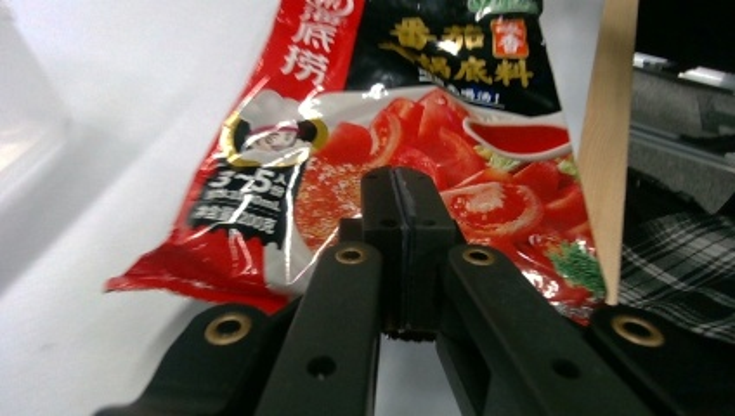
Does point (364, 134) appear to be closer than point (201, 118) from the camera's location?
Yes

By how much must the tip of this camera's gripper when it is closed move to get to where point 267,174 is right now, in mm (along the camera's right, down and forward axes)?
(-43, -13, 14)

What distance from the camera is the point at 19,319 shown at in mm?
129

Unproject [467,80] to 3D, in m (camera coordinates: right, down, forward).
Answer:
(0.047, -0.061, 0.179)

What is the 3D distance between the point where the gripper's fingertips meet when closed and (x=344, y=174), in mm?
28

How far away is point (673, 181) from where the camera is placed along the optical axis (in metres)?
1.049

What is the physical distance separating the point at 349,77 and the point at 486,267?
11.6 cm

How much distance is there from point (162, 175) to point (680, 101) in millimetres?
1608

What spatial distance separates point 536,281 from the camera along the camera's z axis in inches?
4.27

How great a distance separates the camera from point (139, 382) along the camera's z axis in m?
0.121

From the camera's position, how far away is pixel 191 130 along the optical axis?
7.28 inches

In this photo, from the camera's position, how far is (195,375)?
51mm

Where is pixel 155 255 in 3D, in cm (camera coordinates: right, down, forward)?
(-6.2, 1.4, 10.9)

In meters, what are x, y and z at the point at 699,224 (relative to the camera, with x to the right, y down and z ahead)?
(0.247, 0.012, 0.278)

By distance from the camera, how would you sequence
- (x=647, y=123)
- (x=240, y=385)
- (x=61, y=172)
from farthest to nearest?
(x=647, y=123) > (x=61, y=172) > (x=240, y=385)

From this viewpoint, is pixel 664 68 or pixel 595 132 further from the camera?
pixel 664 68

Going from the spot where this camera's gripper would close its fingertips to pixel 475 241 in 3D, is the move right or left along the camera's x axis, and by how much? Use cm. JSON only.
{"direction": "right", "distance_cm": 2.2}

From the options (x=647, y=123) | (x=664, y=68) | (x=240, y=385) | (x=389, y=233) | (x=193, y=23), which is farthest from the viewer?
(x=664, y=68)

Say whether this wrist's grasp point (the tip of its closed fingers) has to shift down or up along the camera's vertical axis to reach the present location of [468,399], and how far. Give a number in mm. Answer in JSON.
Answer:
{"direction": "down", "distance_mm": 34}

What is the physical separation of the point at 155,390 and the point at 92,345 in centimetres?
10.4

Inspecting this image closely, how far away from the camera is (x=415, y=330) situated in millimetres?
86

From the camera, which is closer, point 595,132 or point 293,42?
point 293,42

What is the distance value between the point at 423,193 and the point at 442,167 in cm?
3.8

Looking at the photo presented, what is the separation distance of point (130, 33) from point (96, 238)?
0.144 meters

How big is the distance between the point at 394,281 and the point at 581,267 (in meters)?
0.067

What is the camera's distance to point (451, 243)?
8.2 centimetres

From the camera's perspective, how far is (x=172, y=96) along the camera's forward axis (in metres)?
0.197
